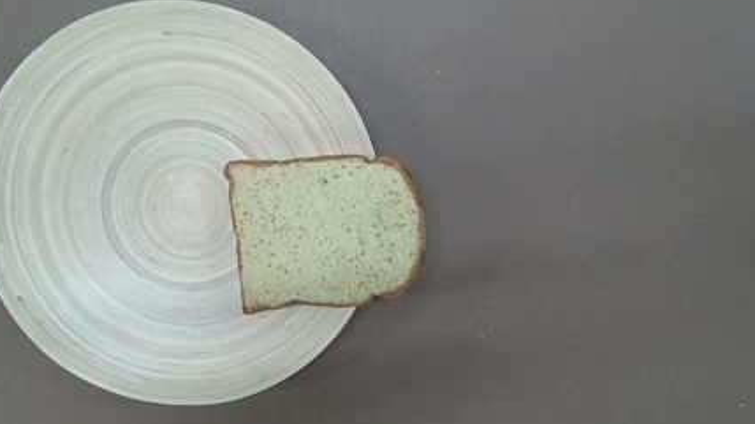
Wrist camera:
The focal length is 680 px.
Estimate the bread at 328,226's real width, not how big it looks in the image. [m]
0.14 meters
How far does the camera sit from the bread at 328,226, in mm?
494 millimeters
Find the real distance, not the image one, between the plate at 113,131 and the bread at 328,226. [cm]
18 centimeters
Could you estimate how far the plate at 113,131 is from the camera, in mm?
513 millimeters
